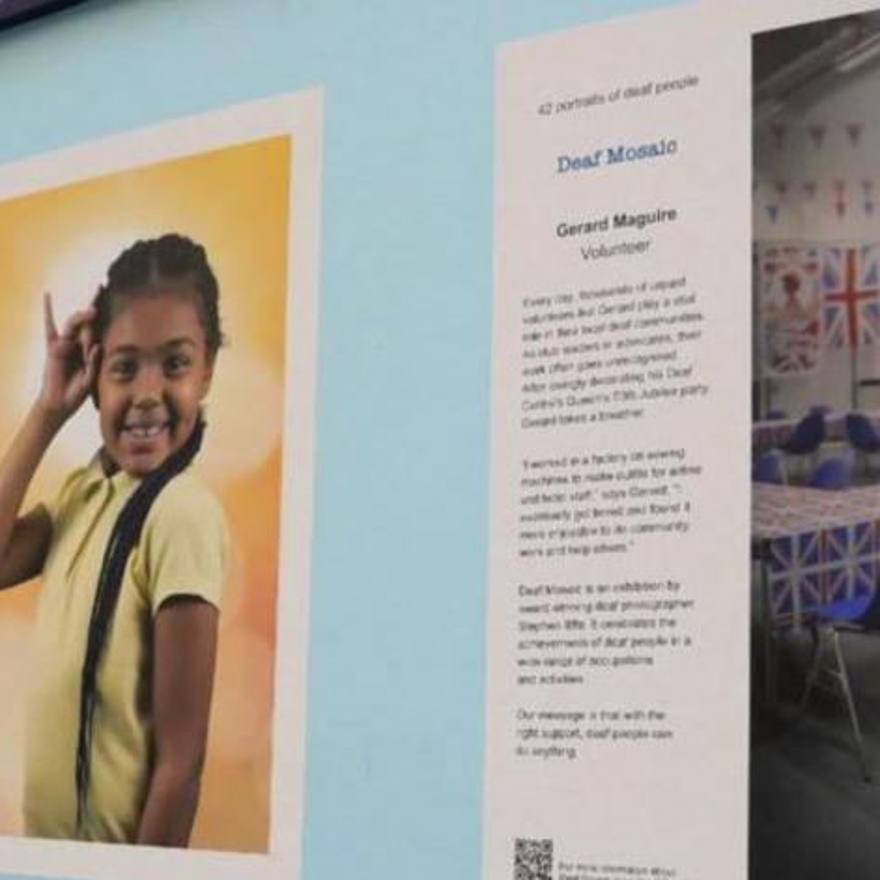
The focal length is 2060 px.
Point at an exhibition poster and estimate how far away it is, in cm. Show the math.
Position in the image: (71, 514)
Edges: (23, 867), (122, 137)
Size in the image = √((122 - 23)² + (867 - 137)²) = 737 px
Physical size ≈ 56.0 cm
Distance = focal length × physical size / size in the image = 2060 × 56.0 / 737 = 156.5 cm
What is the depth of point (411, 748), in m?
1.365
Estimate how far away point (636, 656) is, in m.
1.279
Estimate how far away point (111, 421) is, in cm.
155.4
